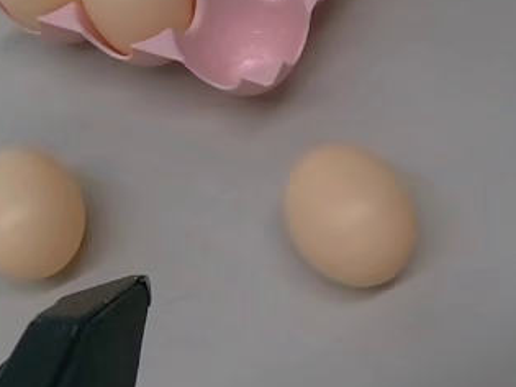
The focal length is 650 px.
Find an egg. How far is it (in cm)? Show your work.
Position in the image: (349, 222)
Edges: (348, 146), (348, 286)
Span in the image = 286 − 146 = 140 px
Physical span ≈ 4.4 cm
Distance from the camera = focal length × physical span ÷ span in the image = 650 × 4.4 ÷ 140 = 20.4 cm
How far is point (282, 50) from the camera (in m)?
0.248
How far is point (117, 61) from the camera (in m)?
0.276
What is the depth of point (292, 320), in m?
0.210
